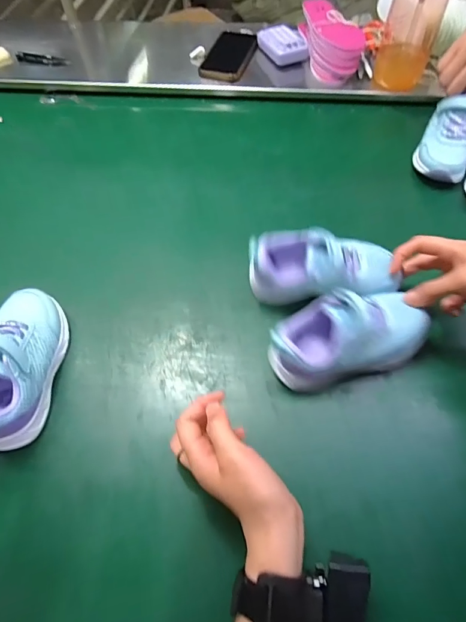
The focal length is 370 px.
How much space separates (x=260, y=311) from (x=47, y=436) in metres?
0.266

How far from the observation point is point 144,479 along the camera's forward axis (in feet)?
1.178

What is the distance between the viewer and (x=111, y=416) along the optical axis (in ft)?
1.281

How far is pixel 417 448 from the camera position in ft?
1.231

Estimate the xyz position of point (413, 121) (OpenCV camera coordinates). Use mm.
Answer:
(302, -317, 624)

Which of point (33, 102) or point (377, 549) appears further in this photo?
point (33, 102)

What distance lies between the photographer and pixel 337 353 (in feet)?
1.165

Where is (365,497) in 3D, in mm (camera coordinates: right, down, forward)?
(122, 172, 344)

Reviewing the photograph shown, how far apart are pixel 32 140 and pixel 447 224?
67.3cm

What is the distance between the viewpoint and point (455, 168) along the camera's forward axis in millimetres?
526

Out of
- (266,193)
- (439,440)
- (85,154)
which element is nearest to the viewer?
(439,440)

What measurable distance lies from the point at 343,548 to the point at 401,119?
2.096ft

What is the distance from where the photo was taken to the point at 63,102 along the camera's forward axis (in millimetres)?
671

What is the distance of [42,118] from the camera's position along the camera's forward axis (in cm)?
65.1

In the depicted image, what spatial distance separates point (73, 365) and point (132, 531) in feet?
0.604

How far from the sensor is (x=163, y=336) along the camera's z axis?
43.7 cm

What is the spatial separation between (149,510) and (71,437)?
11.0 centimetres

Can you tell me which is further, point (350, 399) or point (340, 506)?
point (350, 399)

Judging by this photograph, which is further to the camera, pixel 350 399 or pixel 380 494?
pixel 350 399

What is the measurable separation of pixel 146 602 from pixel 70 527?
0.093 metres

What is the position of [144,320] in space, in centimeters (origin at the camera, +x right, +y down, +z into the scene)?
(-10.8, 1.1, 45.5)

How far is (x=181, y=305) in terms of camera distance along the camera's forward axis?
46.4 cm

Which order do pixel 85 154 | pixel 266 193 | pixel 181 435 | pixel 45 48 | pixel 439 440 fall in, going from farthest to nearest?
pixel 45 48 → pixel 85 154 → pixel 266 193 → pixel 439 440 → pixel 181 435
